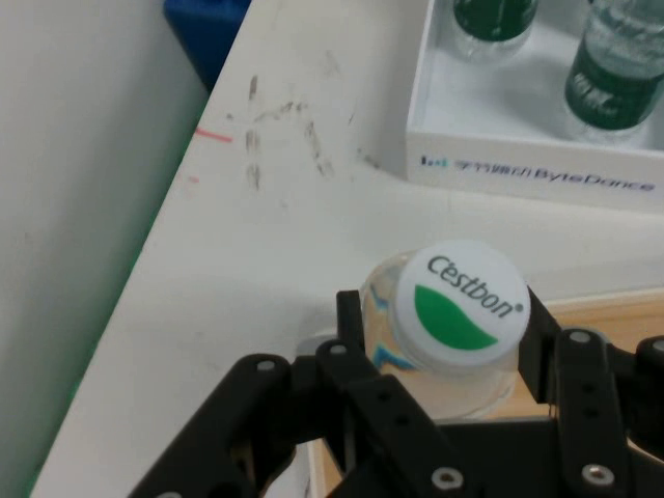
Q1. Find the depth of pixel [417, 430].
A1. ~10.4 cm

Q2. how far away is pixel [257, 272] from pixel [22, 205]
A2. ~23.1 cm

Q3. Say the depth of pixel [218, 104].
A3. ~52.2 cm

Q4. Find the real distance, not the image one, between pixel [218, 104] and pixel [377, 43].
A4. ~14.1 cm

Q5. I'm trying to tell which is farther from the camera, pixel [595, 275] or pixel [377, 43].
A5. pixel [377, 43]

Q6. Compute the depth of pixel [22, 205] in camera coordinates.
A6. ~54.5 cm

Q7. If I'm looking through this camera, how far away is pixel [286, 351]?
A7. ~44.4 cm

